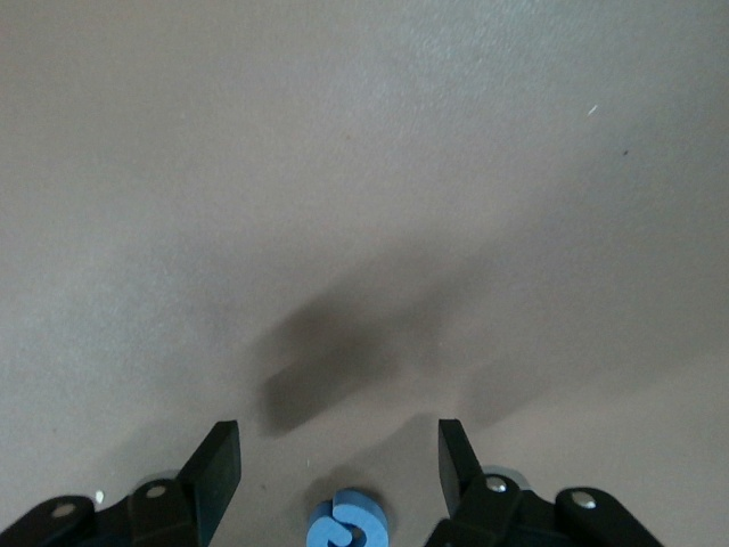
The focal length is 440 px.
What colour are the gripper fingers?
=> Black.
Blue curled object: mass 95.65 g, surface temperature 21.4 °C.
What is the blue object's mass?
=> 95.65 g
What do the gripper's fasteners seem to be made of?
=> The fasteners look like they are made of shiny metal.
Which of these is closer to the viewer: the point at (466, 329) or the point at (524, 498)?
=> The point at (524, 498) is closer to the camera.
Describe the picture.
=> Two black gripper fingers reach in from the bottom over a plain grey surface with soft shadows, with a blue curled object between them at the lower edge.
